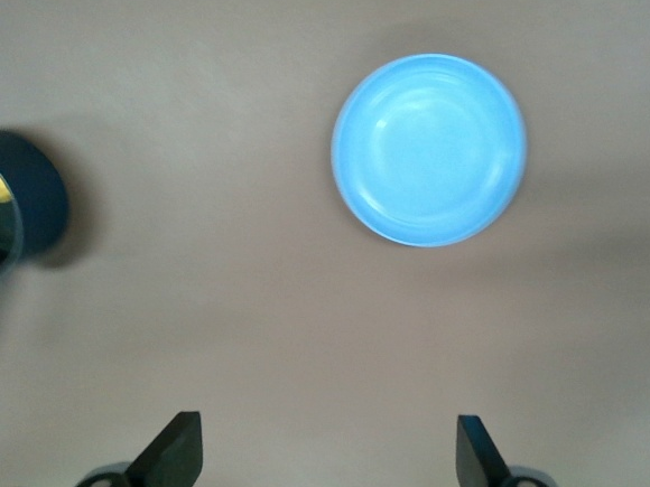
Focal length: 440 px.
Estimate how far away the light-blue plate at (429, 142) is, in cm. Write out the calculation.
True span ≈ 20.6 cm
Opposite edges: (332, 150), (526, 150)
Span in the image = 526 - 332 = 194 px
Depth = focal length * true span / span in the image = 440 * 20.6 / 194 = 46.7 cm
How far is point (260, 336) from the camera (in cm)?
57.0
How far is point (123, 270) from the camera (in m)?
0.556
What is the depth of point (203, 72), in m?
0.474
